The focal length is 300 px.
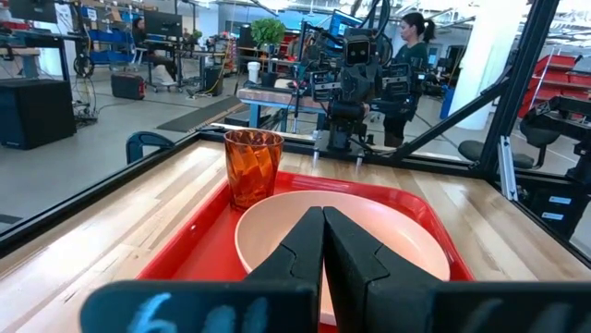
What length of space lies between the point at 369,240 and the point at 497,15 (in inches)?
211.02

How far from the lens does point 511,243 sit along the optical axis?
0.46m

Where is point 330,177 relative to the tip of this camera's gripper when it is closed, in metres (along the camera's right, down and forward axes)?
(0.060, -0.002, 0.536)

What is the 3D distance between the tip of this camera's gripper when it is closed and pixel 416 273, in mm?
51

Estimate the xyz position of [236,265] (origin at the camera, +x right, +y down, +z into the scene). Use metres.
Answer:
(-0.071, 0.113, 0.349)

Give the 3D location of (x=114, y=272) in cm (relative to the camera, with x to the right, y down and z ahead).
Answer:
(-20.0, 11.3, 32.5)

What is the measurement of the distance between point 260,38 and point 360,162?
1440mm

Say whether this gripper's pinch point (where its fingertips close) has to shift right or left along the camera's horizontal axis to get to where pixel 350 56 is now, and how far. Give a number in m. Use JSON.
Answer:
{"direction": "right", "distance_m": 0.092}

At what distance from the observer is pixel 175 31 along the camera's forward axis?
4789 mm

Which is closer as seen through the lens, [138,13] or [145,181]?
[145,181]

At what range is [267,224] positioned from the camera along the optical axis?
0.39m

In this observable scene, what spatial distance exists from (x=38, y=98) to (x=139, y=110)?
167.6 centimetres

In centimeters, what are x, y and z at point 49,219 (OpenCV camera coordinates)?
(-32.2, 6.5, 38.4)

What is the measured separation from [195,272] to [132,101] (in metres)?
5.33

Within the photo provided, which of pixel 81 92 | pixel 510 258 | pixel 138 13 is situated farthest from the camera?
pixel 138 13

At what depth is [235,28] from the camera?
4.84 m

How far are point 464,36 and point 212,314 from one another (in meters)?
5.58

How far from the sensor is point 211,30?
4852 millimetres

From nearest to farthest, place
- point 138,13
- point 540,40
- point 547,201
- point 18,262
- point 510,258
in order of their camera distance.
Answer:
point 18,262 → point 510,258 → point 540,40 → point 547,201 → point 138,13

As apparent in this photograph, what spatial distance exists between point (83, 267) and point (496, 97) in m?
0.80

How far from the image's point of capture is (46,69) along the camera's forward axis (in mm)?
3453

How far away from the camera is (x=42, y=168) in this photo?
2467 mm

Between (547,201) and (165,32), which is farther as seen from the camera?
(165,32)

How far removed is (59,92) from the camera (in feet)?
9.86

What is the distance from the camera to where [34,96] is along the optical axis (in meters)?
2.76

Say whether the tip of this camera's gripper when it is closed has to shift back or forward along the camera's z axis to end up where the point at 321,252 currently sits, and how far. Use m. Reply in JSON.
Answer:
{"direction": "back", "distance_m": 0.038}
